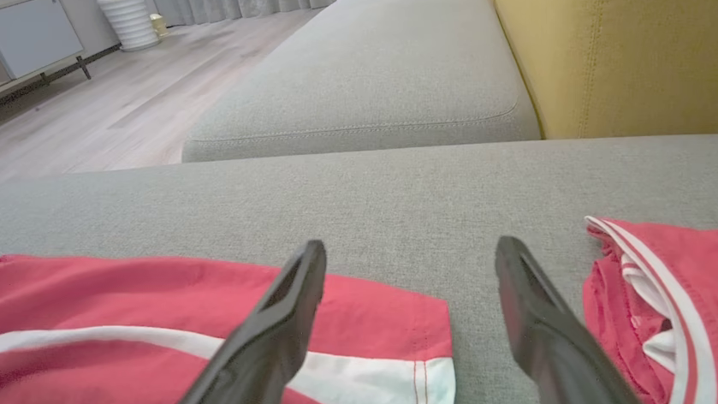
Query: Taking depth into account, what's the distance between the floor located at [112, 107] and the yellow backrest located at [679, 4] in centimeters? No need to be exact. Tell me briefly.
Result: roughly 231 cm
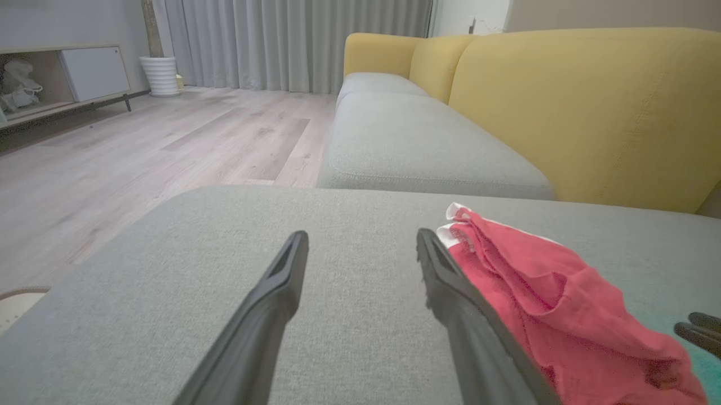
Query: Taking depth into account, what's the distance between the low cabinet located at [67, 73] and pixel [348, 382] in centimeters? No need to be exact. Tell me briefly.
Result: roughly 257 cm
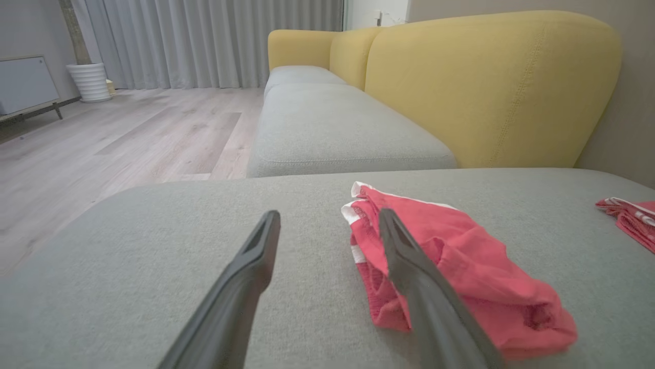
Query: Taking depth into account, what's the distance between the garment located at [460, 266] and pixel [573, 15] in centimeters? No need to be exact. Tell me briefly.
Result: roughly 73 cm
